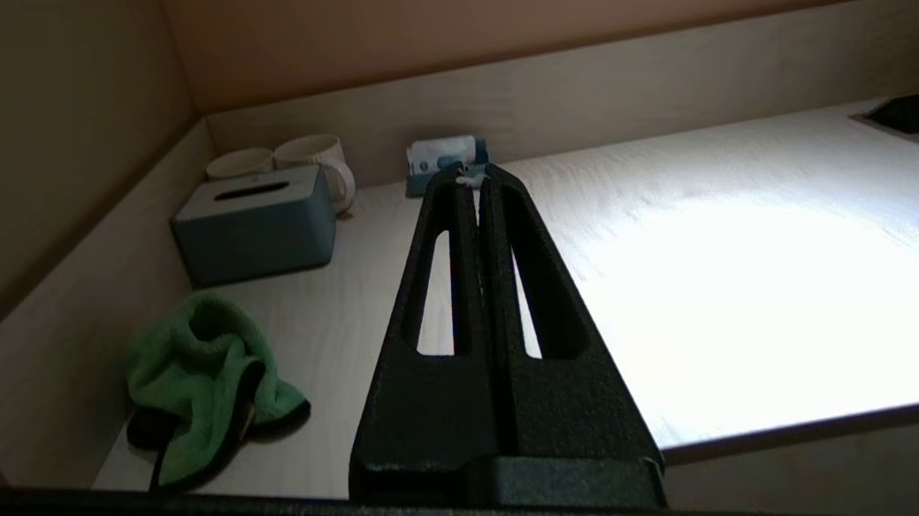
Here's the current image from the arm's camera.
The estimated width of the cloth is 13.7 cm.
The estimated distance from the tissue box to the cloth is 20.7 cm.
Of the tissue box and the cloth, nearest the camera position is the cloth.
